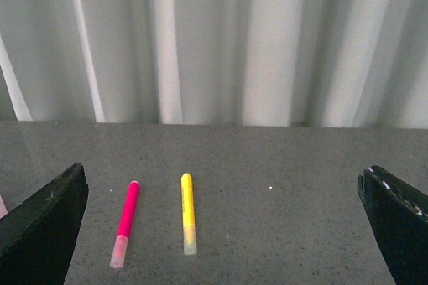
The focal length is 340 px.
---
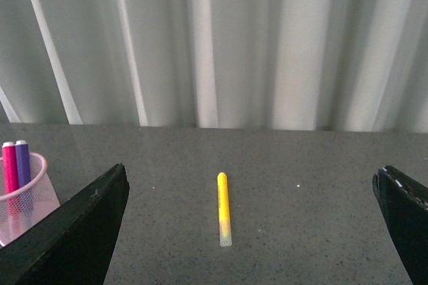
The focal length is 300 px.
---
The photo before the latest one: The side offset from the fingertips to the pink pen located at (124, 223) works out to 3.7 inches left.
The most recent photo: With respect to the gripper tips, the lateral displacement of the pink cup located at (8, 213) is 10.7 inches left.
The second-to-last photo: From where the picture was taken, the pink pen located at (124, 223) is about 17.0 inches away.
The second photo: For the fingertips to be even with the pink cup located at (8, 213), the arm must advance 6.9 inches.
